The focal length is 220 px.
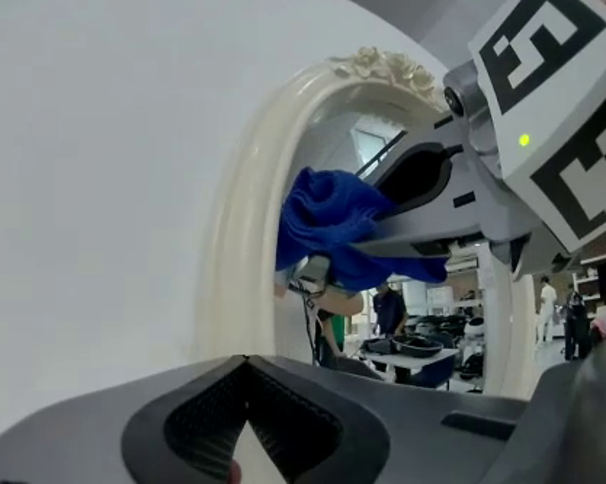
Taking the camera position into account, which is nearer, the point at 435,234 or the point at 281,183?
the point at 435,234

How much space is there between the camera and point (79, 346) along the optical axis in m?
0.087

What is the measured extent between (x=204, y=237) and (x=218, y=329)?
0.060m

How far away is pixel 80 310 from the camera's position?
0.308 ft

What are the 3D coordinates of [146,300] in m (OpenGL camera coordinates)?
(-0.097, -0.037, -0.112)

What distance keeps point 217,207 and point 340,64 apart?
245 mm

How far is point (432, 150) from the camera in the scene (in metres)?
0.137

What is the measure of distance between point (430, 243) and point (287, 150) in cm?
12.2

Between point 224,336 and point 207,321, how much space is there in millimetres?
14

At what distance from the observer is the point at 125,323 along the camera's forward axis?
0.341 feet

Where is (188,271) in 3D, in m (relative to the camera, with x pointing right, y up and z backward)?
(-0.071, -0.018, -0.124)

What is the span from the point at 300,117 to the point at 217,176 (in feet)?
0.323

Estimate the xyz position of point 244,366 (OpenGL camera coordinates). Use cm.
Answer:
(-2.7, -6.3, -9.8)

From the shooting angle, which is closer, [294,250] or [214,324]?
[214,324]

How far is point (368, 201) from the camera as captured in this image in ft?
0.510

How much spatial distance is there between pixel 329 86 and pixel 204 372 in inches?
10.97

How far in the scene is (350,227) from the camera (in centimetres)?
14.5

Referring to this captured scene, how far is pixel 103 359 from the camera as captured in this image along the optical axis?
9.1cm

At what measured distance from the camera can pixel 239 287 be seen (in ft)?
0.422

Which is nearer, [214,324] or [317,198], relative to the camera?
[214,324]

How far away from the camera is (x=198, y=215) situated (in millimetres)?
135
